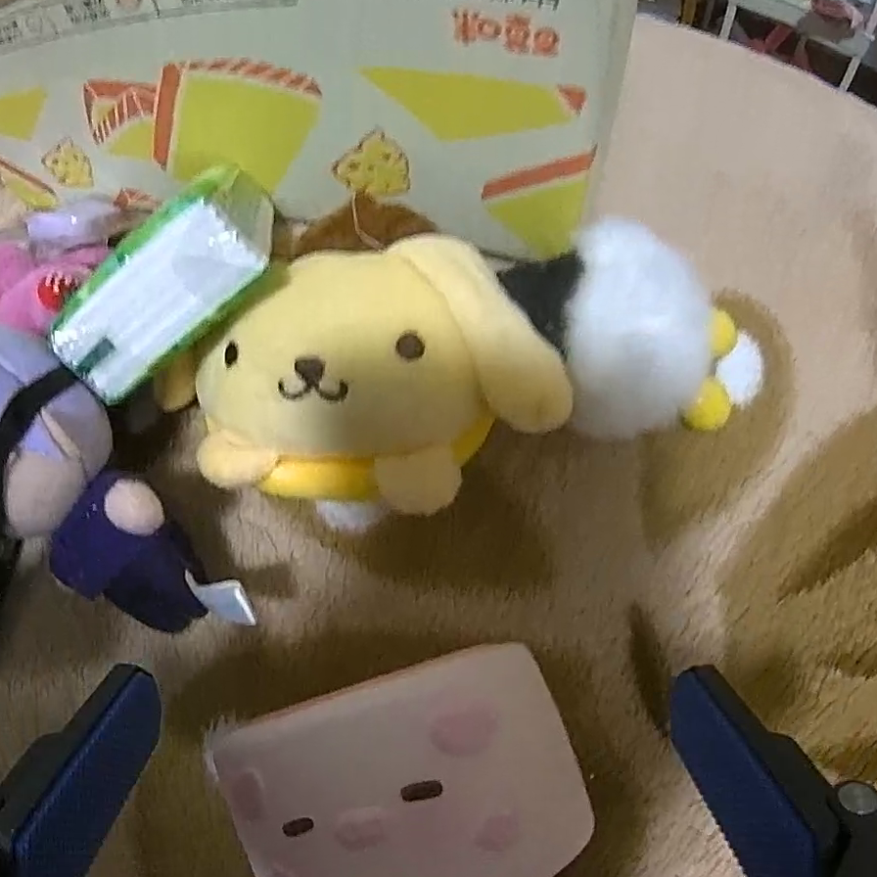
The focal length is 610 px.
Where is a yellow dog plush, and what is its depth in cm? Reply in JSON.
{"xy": [360, 378], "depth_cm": 13.4}
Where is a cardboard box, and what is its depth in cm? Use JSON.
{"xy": [393, 24], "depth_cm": 11.0}
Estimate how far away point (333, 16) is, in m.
0.110
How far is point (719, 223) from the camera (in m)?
0.191
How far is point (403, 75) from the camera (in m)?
0.125
